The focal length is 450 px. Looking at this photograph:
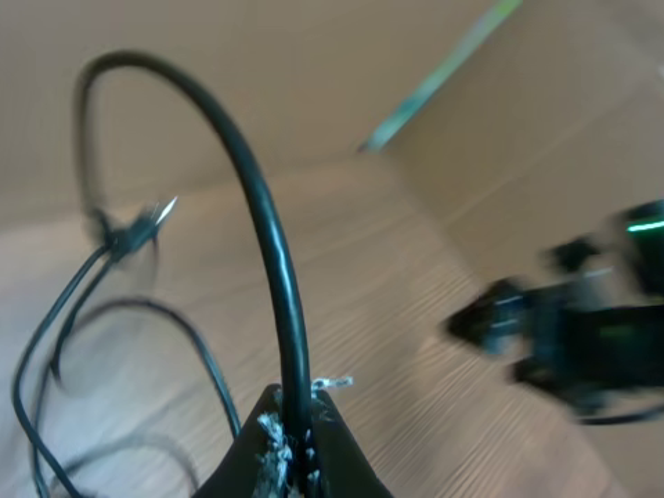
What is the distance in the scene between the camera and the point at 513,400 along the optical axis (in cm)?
79.0

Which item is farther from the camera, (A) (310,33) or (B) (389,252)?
(B) (389,252)

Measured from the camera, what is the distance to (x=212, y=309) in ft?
1.861

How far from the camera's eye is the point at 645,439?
0.779m

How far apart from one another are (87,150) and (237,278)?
245mm

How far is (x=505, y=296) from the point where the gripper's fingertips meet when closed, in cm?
31.9

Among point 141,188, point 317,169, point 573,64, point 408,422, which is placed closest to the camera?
point 141,188

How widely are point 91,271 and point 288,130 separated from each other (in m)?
0.343

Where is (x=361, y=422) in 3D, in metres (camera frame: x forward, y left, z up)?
(0.603, -0.039, -0.232)

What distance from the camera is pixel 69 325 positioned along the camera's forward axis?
0.464 meters

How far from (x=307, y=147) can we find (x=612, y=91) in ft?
1.515

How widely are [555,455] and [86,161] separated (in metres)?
0.838

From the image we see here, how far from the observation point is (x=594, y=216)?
73.7 centimetres

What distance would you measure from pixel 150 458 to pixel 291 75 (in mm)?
467

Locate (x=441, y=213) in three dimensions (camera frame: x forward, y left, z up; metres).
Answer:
(0.915, -0.218, 0.070)

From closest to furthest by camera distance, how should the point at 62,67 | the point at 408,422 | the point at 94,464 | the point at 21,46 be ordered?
the point at 21,46 → the point at 62,67 → the point at 94,464 → the point at 408,422

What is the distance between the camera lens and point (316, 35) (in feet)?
1.709

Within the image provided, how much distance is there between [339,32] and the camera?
541 millimetres

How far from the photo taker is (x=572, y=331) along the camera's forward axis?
1.171 feet

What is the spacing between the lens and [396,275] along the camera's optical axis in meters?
0.788

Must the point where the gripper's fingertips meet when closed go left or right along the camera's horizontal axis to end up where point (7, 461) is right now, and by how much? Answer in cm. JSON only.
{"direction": "left", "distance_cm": 28.4}

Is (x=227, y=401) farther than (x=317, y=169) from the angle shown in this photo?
No

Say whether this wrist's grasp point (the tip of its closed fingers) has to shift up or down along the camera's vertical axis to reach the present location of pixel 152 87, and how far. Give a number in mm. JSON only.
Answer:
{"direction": "up", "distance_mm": 196}

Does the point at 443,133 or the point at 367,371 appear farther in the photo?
the point at 443,133

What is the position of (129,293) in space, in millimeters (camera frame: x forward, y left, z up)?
(518, 241, -53)

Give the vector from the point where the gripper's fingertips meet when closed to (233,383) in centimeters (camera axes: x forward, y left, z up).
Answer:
(43.8, 11.2, -12.8)

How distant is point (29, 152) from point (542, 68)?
2.366 ft
